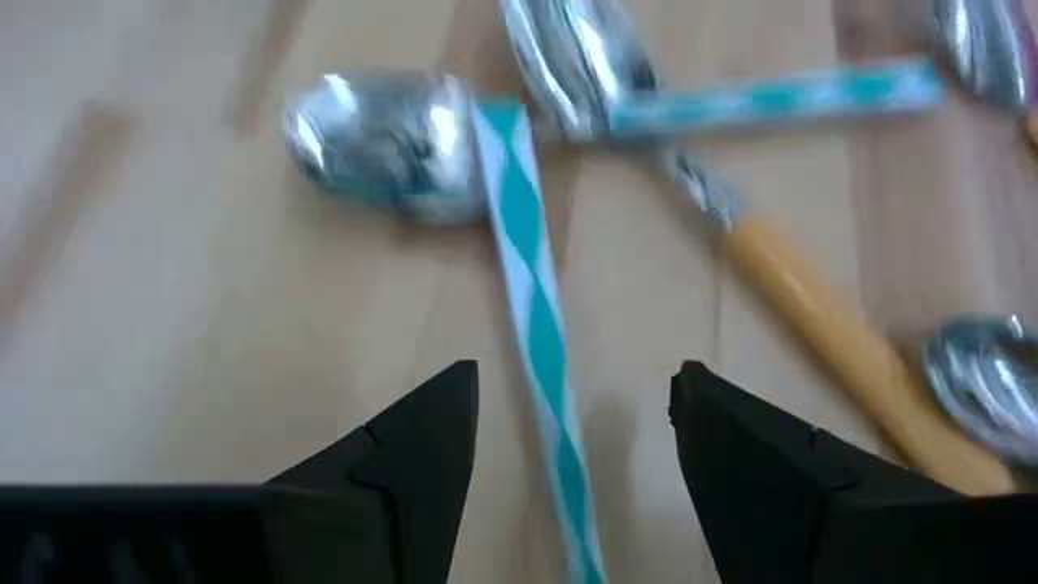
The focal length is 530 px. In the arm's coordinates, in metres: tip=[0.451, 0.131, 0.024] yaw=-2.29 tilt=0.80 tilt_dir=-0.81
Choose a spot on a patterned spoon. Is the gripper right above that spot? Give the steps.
Patterned spoon: pixel (527, 292)
Where the gripper would land: (564, 394)
Offset right in the picture: about -0.008 m
Offset up in the picture: about 0.023 m
Picture right, in the arm's axes = (cos(yaw), sin(yaw)) = (cos(-2.29), sin(-2.29)) = (-0.659, -0.752)
Picture up, in the arm's axes = (-sin(yaw), cos(yaw)) = (0.752, -0.659)
Move = offset right * picture right + offset up * picture up = -0.008 * (-0.659, -0.752) + 0.023 * (0.752, -0.659) = (0.023, -0.009) m
Goal = tip + move = (0.451, 0.131) + (0.023, -0.009) = (0.474, 0.122) m
Distance to move = sqrt(0.023^2 + (-0.009)^2) = 0.025 m
Lined up (within 0.02 m)? 0.025 >= 0.02, so no
